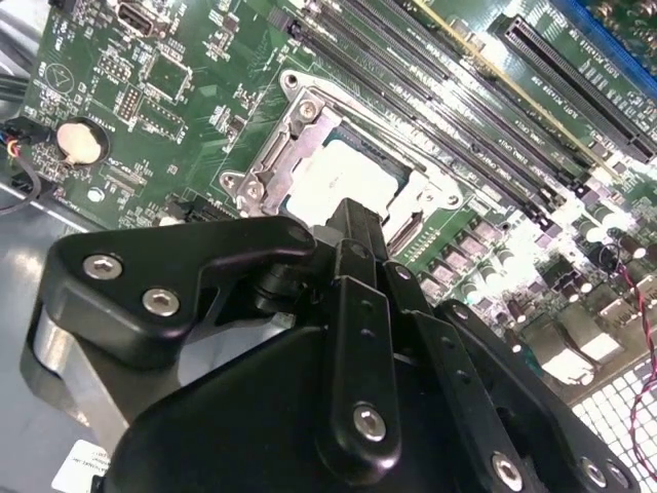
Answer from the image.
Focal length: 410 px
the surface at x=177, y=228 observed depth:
8.9 cm
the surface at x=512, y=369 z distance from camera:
10.1 cm
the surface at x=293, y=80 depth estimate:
17.9 cm
